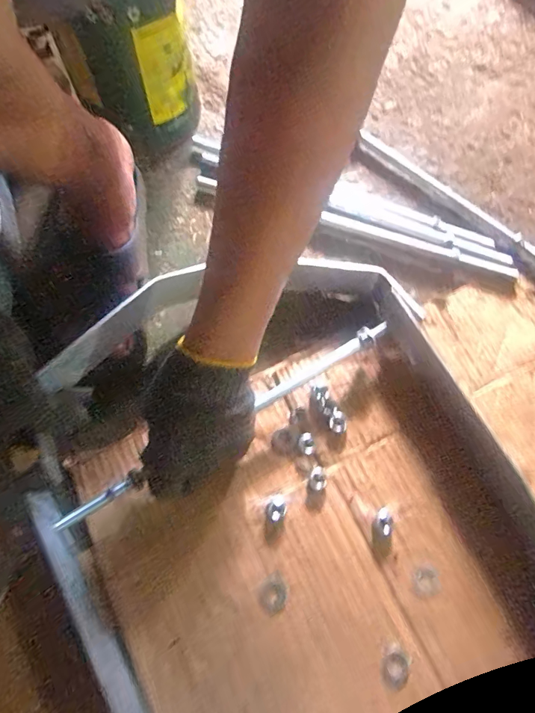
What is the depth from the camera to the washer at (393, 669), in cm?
36.9
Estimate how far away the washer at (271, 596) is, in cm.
38.5
